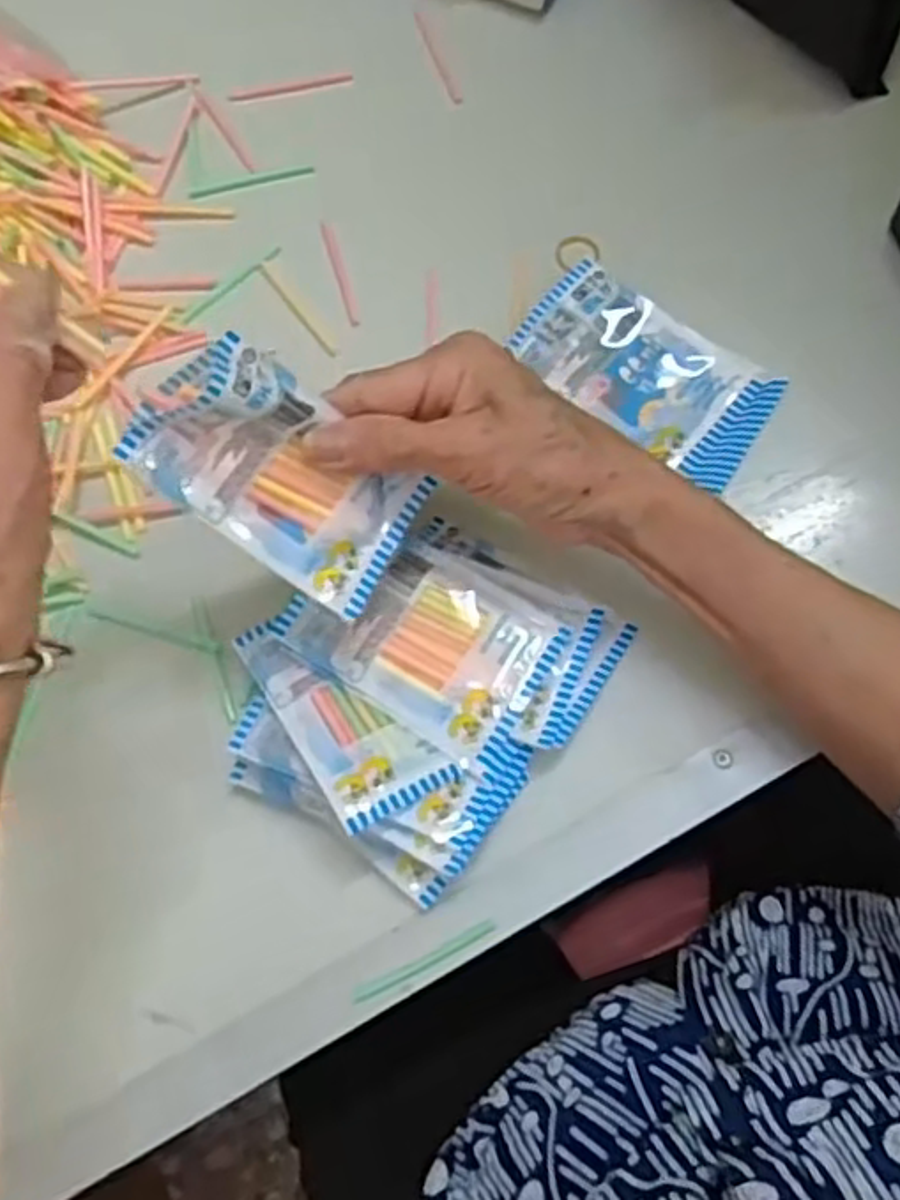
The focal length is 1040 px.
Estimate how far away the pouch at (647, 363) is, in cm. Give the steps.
Opposite edges: (535, 302), (755, 442)
Actual size ≈ 11.7 cm
Size in the image = sqrt((755 - 535)^2 + (442 - 302)^2) = 261 px
Depth = focal length * actual size / size in the image = 1040 * 11.7 / 261 = 46.6 cm
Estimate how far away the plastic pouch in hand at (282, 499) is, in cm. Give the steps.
Opposite edges: (157, 385), (398, 551)
Actual size ≈ 10.4 cm
Size in the image = sqrt((398 - 157)^2 + (551 - 385)^2) = 293 px
Depth = focal length * actual size / size in the image = 1040 * 10.4 / 293 = 36.9 cm
